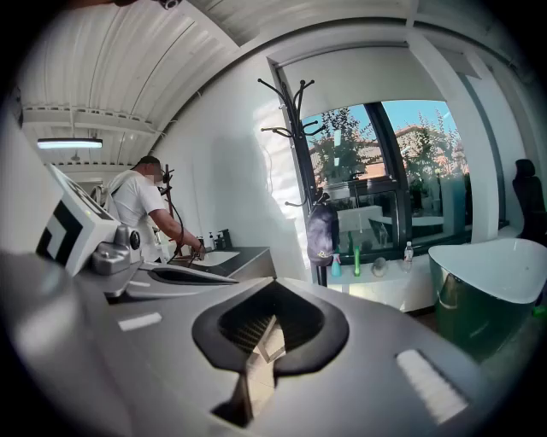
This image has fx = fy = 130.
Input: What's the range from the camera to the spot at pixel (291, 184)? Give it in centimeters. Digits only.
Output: 84.7
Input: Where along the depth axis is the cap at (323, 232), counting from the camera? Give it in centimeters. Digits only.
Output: 44.7
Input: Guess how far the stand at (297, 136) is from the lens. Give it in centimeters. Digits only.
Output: 53.4
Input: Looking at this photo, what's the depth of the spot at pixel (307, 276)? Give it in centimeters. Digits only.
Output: 87.3
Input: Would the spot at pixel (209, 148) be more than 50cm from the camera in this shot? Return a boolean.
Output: true
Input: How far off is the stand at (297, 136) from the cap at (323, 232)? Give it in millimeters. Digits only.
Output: 443
